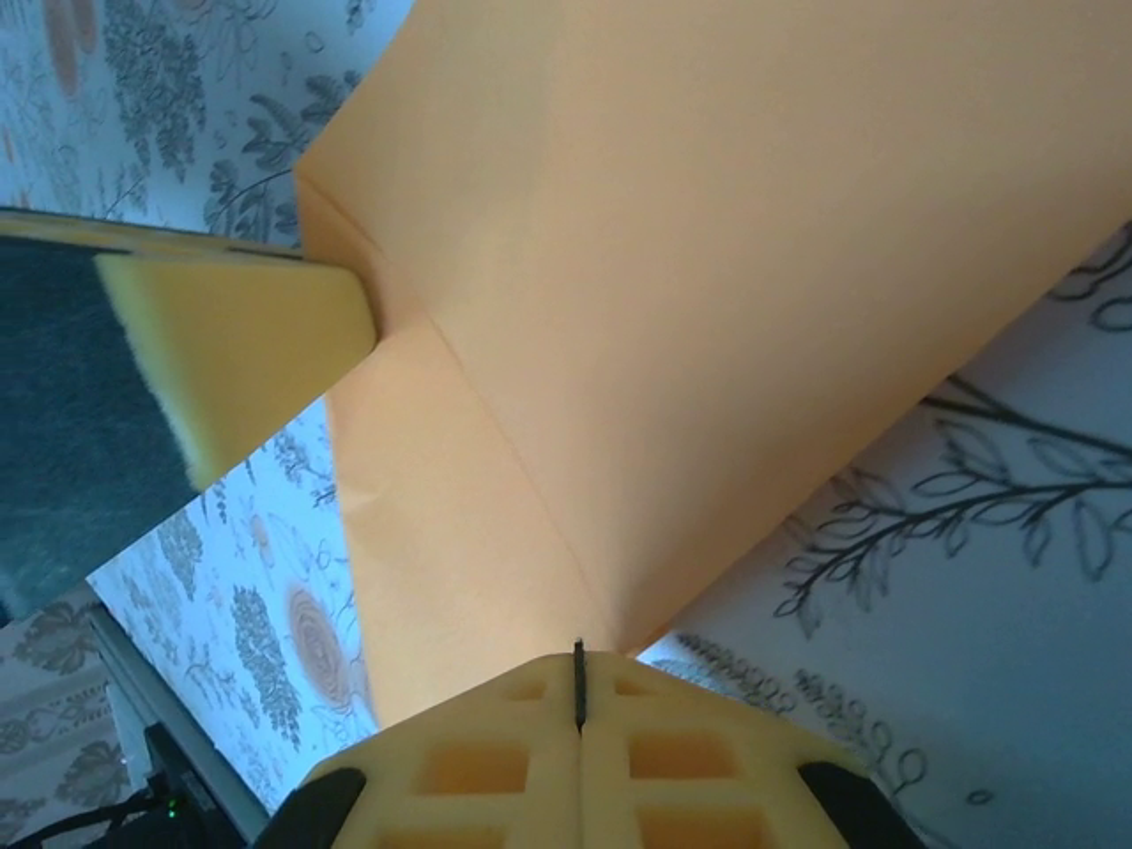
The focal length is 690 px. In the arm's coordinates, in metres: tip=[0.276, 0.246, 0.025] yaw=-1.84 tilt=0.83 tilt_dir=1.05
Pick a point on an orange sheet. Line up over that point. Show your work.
Orange sheet: at (674, 246)
Going straight down, the gripper lands at: (629, 656)
Error right in the picture: about 0.007 m
Error up in the picture: about 0.057 m
Picture right, in the arm's axes = (cos(yaw), sin(yaw)) = (cos(-1.84), sin(-1.84)) = (-0.266, -0.964)
Picture up, in the arm's axes = (-sin(yaw), cos(yaw)) = (0.964, -0.266)
Move = error right * picture right + error up * picture up = 0.007 * (-0.266, -0.964) + 0.057 * (0.964, -0.266) = (0.053, -0.022) m
Target = tip + move = (0.276, 0.246) + (0.053, -0.022) = (0.329, 0.224) m
Length of the move = sqrt(0.053^2 + (-0.022)^2) = 0.057 m
Lined up before moving (within 0.02 m)? 0.057 >= 0.02, so no
